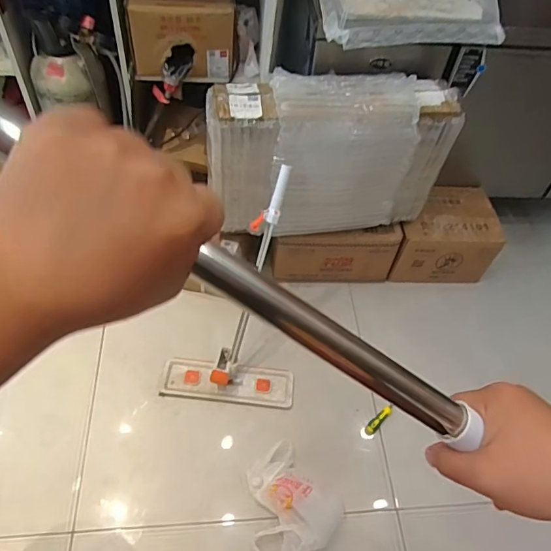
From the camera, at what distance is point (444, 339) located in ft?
5.471

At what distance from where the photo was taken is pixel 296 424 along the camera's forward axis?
1299mm

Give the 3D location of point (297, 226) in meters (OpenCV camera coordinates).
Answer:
(0.064, -0.144, 1.408)

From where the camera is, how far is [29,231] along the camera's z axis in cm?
18.3

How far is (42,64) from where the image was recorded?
127.5 centimetres

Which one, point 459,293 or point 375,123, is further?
point 459,293

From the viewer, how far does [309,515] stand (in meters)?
1.154

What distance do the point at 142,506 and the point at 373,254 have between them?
3.160 feet

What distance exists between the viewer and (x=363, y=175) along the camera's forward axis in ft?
4.182

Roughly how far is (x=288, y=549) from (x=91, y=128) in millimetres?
1134

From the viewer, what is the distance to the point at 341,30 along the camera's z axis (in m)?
1.136

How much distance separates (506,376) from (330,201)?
2.666 feet

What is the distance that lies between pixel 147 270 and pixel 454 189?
161.7cm

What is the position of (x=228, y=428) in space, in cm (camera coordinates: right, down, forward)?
(-12.5, 40.5, 127.8)

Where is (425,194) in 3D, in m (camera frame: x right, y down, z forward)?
(0.441, -0.237, 1.421)

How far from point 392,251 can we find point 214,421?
29.29 inches

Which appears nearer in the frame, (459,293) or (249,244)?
(249,244)

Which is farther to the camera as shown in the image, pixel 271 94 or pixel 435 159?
pixel 435 159

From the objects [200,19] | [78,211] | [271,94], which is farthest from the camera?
[200,19]

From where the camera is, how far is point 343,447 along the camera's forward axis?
1262 millimetres

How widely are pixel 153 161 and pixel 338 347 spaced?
0.439 feet

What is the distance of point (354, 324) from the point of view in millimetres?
1545

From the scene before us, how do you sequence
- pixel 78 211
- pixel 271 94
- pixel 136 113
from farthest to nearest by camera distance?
pixel 136 113, pixel 271 94, pixel 78 211
